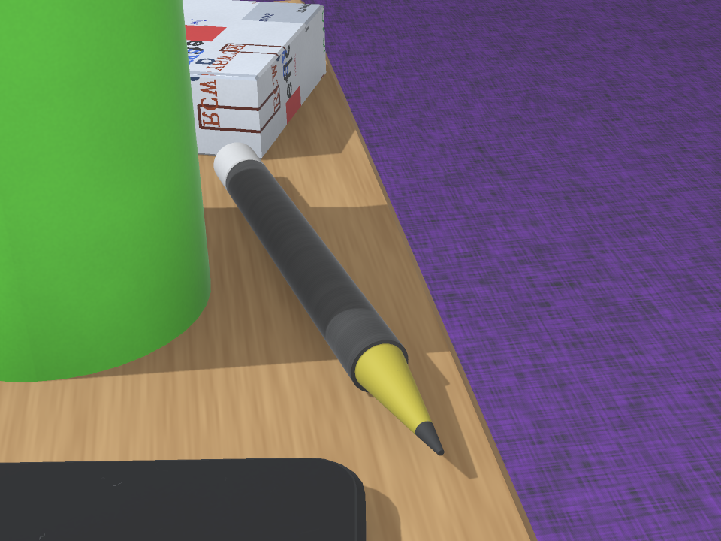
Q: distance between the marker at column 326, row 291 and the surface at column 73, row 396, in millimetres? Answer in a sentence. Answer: That's roughly 59 millimeters.
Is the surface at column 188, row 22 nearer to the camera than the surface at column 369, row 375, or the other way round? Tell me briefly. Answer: Closer: the surface at column 369, row 375
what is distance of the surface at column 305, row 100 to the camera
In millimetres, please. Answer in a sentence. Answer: Its depth is about 385 millimeters.
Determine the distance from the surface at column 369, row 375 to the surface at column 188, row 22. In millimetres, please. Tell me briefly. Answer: 197 millimeters or so.
